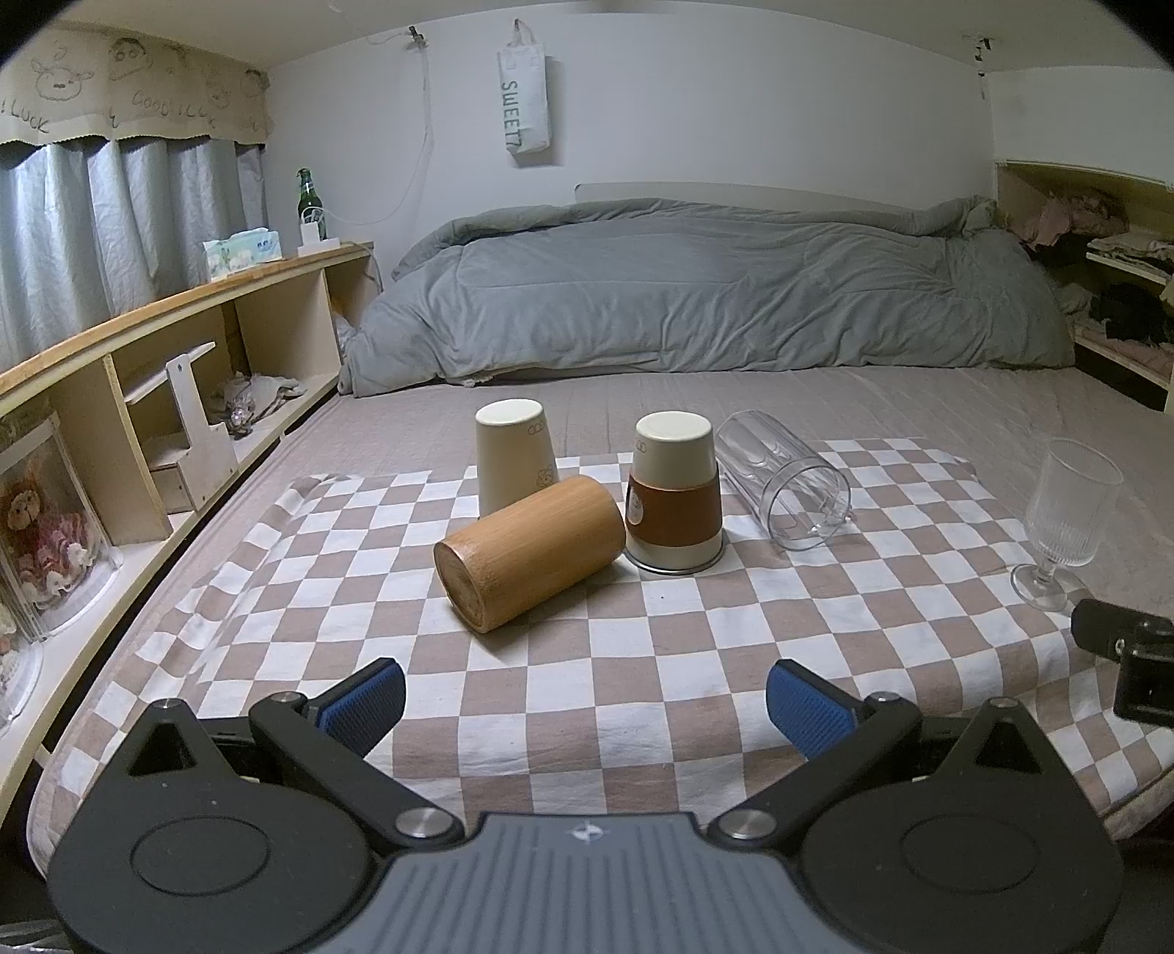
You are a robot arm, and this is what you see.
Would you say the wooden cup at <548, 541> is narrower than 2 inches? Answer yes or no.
No

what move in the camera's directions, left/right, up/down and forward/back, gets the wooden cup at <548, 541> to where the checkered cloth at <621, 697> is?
Right: 1.8 inches, down: 3.5 inches, back: 2.0 inches

